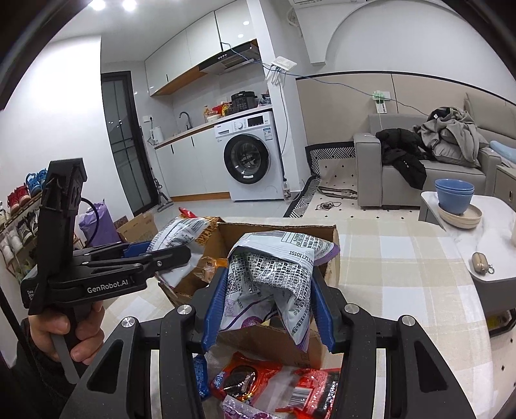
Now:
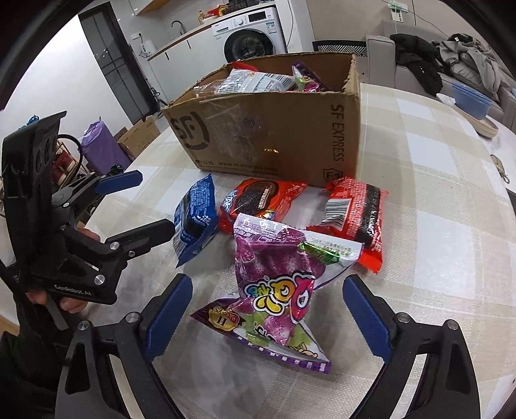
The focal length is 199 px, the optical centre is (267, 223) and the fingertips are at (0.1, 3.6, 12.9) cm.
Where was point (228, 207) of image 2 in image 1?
[218, 385]
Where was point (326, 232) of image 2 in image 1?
[290, 411]
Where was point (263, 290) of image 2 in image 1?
out of view
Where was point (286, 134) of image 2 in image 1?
[265, 341]
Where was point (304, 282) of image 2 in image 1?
out of view
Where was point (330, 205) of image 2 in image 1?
[296, 392]
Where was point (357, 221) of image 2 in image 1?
[314, 406]
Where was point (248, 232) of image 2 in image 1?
[233, 410]
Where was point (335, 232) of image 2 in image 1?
[297, 411]
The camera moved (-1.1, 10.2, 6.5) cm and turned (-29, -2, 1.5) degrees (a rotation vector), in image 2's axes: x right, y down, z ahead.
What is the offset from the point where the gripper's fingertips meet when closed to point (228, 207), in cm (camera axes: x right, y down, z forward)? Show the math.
Same point in image 1: (218, 385)
Lens distortion: too large to triangulate
Estimated depth: about 18.2 cm
Right of the camera = (x - centre x) * depth / focal length = (228 - 267) * 18.2 / 199 = -3.6 cm
Down from the camera = (y - centre y) * depth / focal length = (207 - 223) * 18.2 / 199 = -1.5 cm
From the fingertips = (right, down, depth) - fingertips = (-3.6, -1.5, 18.2) - (0.1, 3.6, 12.9) = (-3.7, -5.1, 5.3) cm
Between the fingers? no
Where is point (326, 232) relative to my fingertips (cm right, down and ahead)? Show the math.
Same point in image 1: (290, 411)
Lens distortion: too large to triangulate
Estimated depth: about 15.5 cm
Right of the camera: about 4.8 cm
Down from the camera: about 0.7 cm
From the fingertips = (right, down, depth) - fingertips = (4.8, 0.7, 15.5) - (0.1, 3.6, 12.9) = (4.7, -2.9, 2.6) cm
Between the fingers? no
